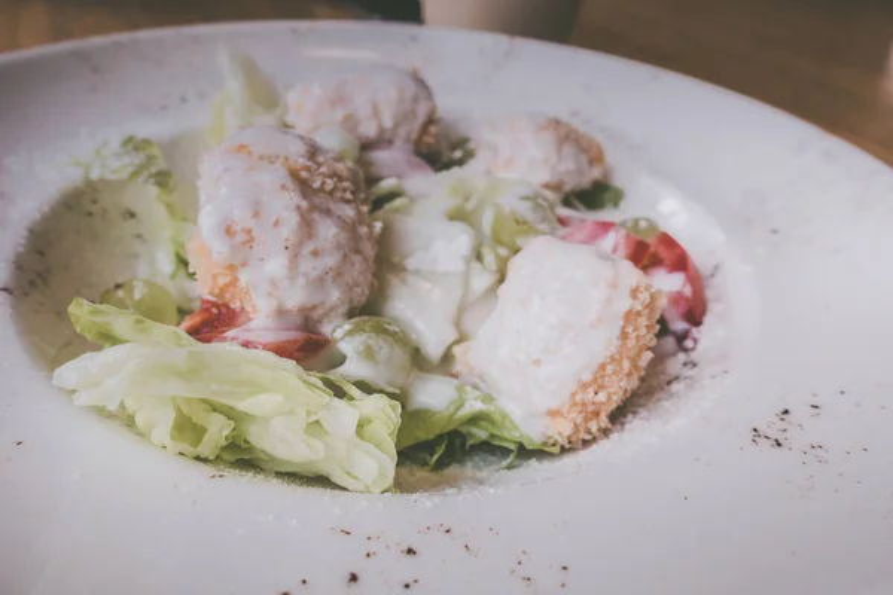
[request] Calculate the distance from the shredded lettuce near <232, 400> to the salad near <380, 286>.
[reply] about 7.3 centimeters
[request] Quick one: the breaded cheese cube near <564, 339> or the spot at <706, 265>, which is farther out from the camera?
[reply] the spot at <706, 265>
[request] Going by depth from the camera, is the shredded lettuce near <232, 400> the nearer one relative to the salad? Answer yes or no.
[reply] yes
